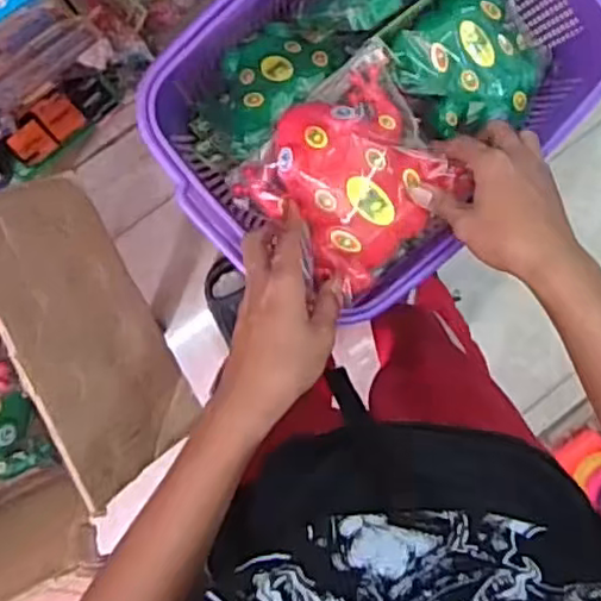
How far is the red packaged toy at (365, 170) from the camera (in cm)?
65.0
